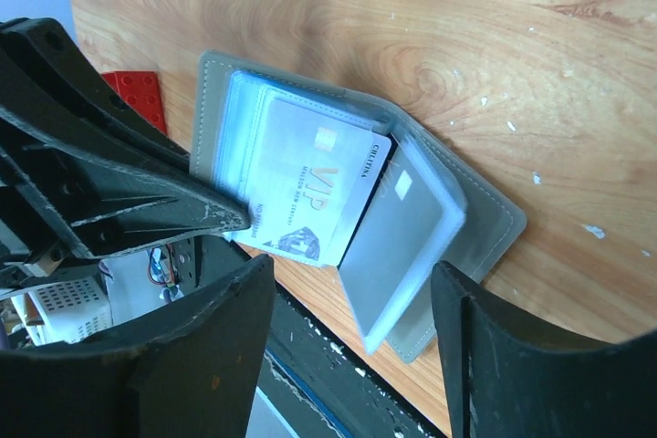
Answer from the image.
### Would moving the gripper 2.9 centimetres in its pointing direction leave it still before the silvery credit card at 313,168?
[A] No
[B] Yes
B

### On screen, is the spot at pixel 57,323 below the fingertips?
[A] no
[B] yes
B

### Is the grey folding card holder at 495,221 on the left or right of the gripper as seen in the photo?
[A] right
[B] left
A

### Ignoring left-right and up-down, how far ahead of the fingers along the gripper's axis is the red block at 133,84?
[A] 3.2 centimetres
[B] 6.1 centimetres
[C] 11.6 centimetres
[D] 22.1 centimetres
D

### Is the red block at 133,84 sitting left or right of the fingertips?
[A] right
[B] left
B

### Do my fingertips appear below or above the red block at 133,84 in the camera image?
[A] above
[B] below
B

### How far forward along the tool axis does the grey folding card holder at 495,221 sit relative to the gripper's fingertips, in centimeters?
1.4 centimetres.

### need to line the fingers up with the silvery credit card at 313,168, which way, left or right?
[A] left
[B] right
A

